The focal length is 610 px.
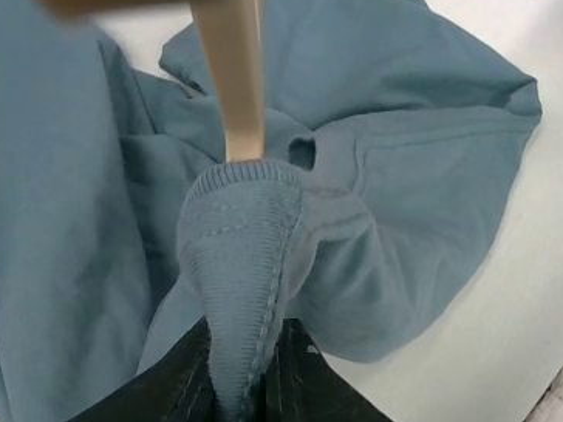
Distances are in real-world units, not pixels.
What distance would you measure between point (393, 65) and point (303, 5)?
0.222 ft

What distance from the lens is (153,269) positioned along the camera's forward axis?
34.6 cm

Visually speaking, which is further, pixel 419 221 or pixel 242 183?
pixel 419 221

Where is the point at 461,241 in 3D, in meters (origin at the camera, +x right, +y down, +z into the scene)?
(0.108, 0.019, 0.364)

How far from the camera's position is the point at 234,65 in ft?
0.350

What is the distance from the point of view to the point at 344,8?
1.277 ft

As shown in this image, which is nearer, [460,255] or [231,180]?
[231,180]

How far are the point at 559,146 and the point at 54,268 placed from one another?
323 millimetres

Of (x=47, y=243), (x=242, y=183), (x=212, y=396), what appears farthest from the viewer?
(x=47, y=243)

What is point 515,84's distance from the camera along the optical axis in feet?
1.273

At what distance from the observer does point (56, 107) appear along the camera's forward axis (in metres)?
0.357

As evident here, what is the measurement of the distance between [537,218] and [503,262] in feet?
0.121

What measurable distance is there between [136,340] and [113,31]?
0.662 feet

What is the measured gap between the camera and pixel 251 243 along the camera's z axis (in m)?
0.117

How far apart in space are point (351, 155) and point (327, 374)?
0.918ft

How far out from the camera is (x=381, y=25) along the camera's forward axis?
386 millimetres

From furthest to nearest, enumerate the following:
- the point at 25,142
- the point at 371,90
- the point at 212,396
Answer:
the point at 371,90 → the point at 25,142 → the point at 212,396

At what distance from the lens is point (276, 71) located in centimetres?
38.2

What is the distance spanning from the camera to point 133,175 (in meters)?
0.359

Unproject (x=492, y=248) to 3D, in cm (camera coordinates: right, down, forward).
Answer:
(13.5, 2.4, 38.8)

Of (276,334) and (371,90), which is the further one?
(371,90)

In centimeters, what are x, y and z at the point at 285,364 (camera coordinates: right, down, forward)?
(0.1, 2.7, 10.5)

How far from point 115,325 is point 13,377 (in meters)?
0.058
